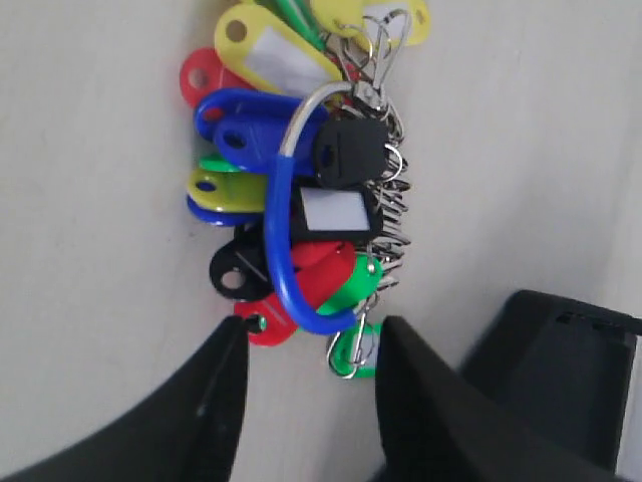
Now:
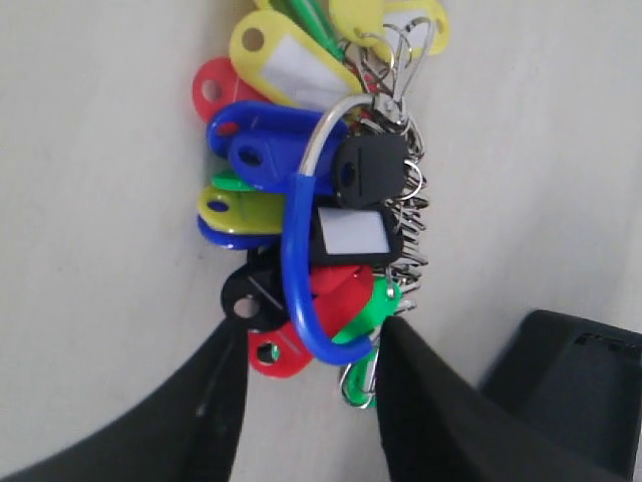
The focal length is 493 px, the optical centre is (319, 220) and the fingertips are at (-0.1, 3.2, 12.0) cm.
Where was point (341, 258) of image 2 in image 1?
[323, 234]
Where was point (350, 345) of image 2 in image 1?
[334, 317]
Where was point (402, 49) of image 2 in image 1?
[381, 39]
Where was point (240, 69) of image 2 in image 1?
[224, 59]
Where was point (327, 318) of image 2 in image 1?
[311, 291]
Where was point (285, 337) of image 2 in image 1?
[270, 307]
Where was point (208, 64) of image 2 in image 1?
[194, 54]
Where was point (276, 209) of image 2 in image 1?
[260, 188]
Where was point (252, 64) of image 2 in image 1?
[236, 54]
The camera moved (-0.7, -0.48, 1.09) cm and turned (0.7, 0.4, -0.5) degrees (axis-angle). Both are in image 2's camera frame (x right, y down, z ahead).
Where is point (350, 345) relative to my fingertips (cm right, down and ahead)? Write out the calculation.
Match in image 1: (334, 317)
Lens distortion: small
With the camera's turn undone = (334, 317) rotated by (-0.7, -0.4, 0.5) degrees = (330, 323)
Parallax in y = 323 - 345 = -22 px
Pixels from centre = 323 - 220 = 103 px
Depth = (focal length * move down - pixels from centre * move ahead) / parallax = (493 * (-0.48) - 103 * 1.09) / (-22) = (-236.64 - 112.27) / (-22) = -348.91 / (-22) = 15.9 cm
Right of the camera = (x - centre x) * depth / focal length = (350 - 319) * 15.9 / 493 = 1.0 cm
Down from the camera = (y - centre y) * depth / focal length = (345 - 220) * 15.9 / 493 = 4.0 cm
Offset = (right, down, depth) - fingertips = (1.0, 4.0, 15.9) - (-0.1, 3.2, 12.0) = (1.1, 0.8, 3.9) cm
Would closing now pinch that exact spot? no
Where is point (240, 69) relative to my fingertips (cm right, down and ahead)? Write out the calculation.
Match in image 1: (224, 59)
Lens distortion: small
With the camera's turn undone = (224, 59) rotated by (-0.7, -0.4, 0.5) degrees = (222, 65)
Parallax in x = 222 - 240 = -18 px
Pixels from centre = 222 - 319 = -97 px
Depth = (focal length * move right - pixels from centre * move ahead) / parallax = (493 * (-0.7) - (-97) * 1.09) / (-18) = (-345.1 - (-105.73)) / (-18) = -239.37 / (-18) = 13.3 cm
Right of the camera = (x - centre x) * depth / focal length = (240 - 319) * 13.3 / 493 = -2.1 cm
Down from the camera = (y - centre y) * depth / focal length = (69 - 220) * 13.3 / 493 = -4.1 cm
Offset = (right, down, depth) - fingertips = (-2.1, -4.1, 13.3) - (-0.1, 3.2, 12.0) = (-2.0, -7.3, 1.3) cm
Would closing now pinch that exact spot? no
